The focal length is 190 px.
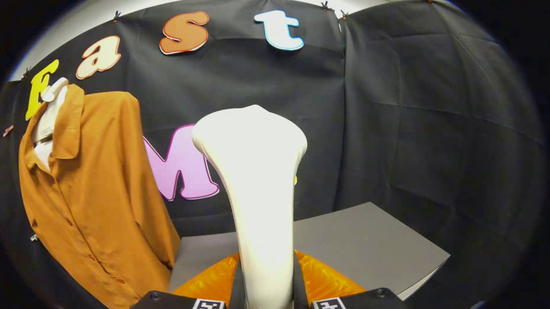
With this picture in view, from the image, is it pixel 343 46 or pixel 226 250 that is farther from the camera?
pixel 343 46

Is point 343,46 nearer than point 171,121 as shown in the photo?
No

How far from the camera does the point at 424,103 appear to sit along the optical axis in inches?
22.57

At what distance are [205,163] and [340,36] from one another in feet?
3.177

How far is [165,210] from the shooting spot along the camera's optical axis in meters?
0.314

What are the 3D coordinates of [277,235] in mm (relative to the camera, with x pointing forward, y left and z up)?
(107, -2, -56)

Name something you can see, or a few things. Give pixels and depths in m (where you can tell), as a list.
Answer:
- black cloth wall (418, 118): 0.606 m
- pale hanger (47, 112)
- white garment steamer (256, 188): 0.114 m

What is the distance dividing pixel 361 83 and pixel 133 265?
1050mm

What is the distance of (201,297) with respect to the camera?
6.3 centimetres

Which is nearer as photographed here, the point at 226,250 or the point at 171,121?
the point at 226,250

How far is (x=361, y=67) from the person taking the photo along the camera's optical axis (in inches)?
30.23

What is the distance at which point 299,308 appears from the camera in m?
0.058

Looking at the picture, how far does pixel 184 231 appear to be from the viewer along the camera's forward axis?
0.680 metres

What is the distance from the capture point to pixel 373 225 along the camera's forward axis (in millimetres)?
377

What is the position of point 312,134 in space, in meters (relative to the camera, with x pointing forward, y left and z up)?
(0.831, -0.164, 0.101)

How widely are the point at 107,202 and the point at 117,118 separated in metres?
0.152

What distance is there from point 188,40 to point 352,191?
107.3 centimetres

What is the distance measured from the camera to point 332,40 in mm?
769
